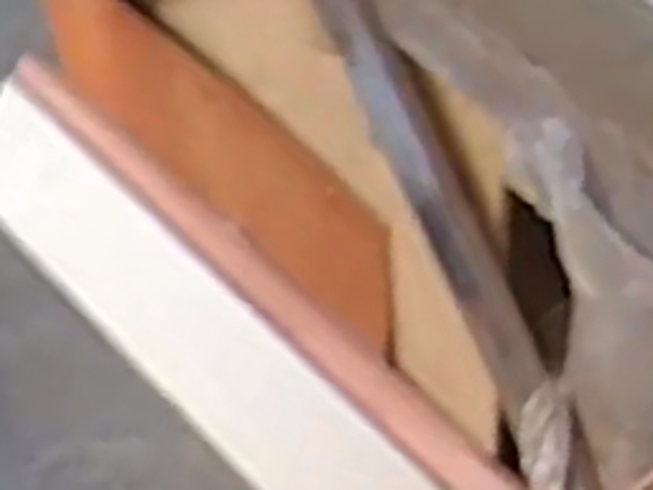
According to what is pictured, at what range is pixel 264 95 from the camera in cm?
156.7

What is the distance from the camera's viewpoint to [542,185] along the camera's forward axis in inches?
42.71

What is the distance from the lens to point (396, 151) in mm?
1268

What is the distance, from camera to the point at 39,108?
6.275 ft

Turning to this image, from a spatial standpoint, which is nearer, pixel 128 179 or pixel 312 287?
pixel 312 287

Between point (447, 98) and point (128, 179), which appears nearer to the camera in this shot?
point (447, 98)

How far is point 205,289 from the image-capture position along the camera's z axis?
1.747m

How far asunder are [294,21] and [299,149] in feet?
0.635

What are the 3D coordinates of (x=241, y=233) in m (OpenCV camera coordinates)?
(-0.094, -0.012, 1.710)

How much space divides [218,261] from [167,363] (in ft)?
0.462

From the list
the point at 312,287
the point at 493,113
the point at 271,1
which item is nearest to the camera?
the point at 493,113

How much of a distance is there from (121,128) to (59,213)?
159 millimetres

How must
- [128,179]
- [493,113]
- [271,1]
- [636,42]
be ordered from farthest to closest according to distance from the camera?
[128,179] → [271,1] → [493,113] → [636,42]

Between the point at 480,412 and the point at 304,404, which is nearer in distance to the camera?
the point at 480,412

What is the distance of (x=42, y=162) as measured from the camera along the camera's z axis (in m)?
1.905

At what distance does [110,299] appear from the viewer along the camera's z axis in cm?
183.0

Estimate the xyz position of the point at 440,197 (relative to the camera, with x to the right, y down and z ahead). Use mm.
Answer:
(94, -39, 1258)

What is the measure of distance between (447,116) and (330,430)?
1.683ft

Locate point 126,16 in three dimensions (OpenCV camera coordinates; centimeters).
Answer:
(-20.9, -23.9, 164.5)

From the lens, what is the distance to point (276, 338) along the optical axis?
167.1 centimetres

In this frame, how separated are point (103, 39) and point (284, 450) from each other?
0.487m

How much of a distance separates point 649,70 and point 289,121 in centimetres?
62.4

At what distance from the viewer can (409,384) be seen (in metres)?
1.578
